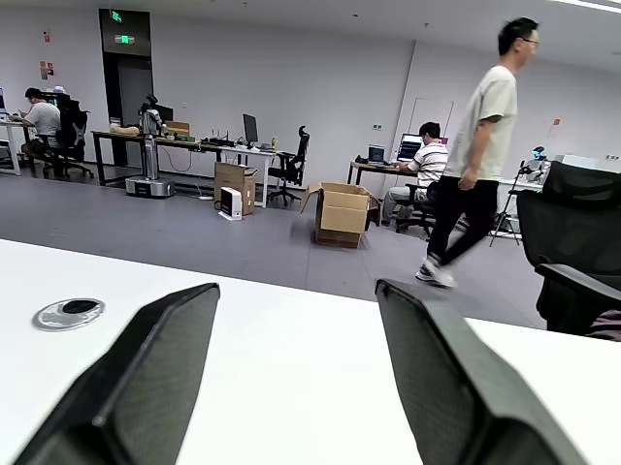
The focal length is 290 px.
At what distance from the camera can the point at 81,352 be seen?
9.83 inches

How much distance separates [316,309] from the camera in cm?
35.5

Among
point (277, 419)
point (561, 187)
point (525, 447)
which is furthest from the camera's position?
point (561, 187)

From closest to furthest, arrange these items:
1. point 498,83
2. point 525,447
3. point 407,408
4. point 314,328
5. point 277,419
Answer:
point 525,447 < point 407,408 < point 277,419 < point 314,328 < point 498,83

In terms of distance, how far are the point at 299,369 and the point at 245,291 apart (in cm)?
14.1

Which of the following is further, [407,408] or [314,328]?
[314,328]

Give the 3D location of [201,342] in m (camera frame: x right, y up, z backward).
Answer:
(-0.031, -0.026, -0.087)

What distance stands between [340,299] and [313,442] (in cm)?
19.3

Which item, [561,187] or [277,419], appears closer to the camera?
[277,419]

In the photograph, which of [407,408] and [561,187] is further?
[561,187]

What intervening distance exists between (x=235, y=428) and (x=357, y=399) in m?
0.098

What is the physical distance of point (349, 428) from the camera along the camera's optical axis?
0.717ft

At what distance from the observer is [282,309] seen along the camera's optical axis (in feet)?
1.139

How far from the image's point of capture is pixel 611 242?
0.901 m

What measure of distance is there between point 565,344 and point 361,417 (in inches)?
12.66

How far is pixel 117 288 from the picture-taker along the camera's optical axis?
0.346 metres

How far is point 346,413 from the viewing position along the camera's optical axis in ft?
0.753

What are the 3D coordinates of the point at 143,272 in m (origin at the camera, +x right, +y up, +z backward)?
(-0.216, -0.025, -0.387)

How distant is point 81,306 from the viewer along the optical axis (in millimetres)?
306

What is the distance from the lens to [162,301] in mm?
76

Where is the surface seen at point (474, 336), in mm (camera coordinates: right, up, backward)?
(36, -18, -63)

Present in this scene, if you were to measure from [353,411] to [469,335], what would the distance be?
0.200 metres

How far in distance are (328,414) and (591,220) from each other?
44.73 inches
